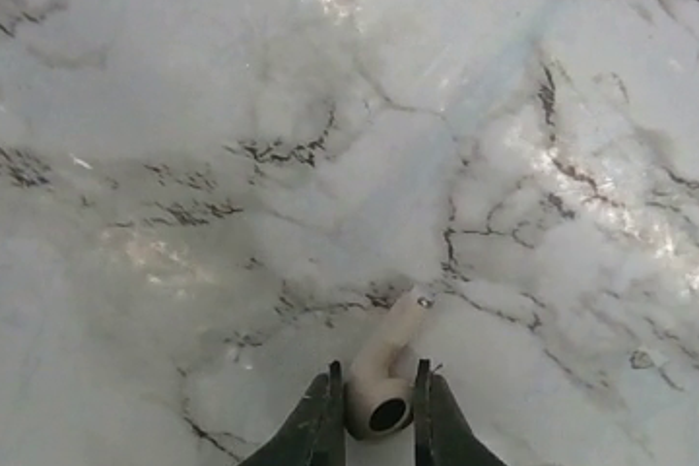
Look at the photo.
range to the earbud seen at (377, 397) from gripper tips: 0.002 m
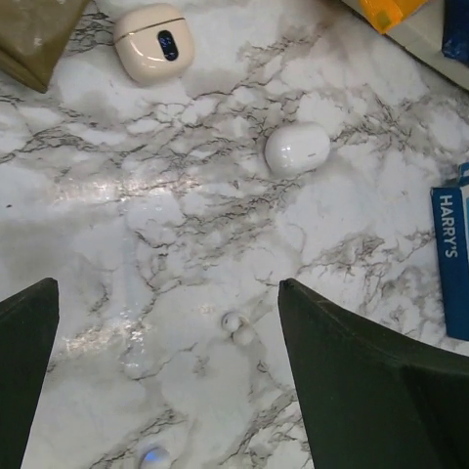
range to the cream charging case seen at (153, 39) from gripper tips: 0.169 m
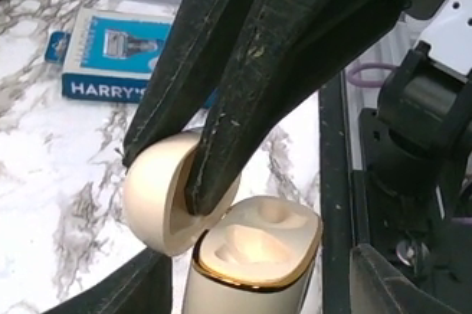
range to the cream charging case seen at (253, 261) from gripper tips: 0.036 m
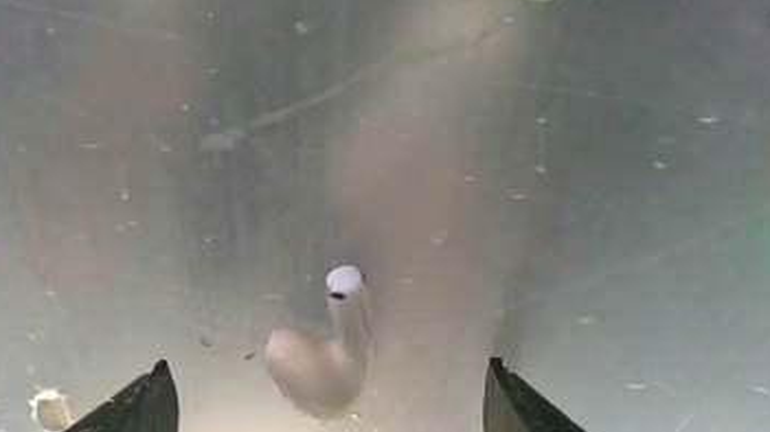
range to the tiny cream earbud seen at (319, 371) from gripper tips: 0.009 m
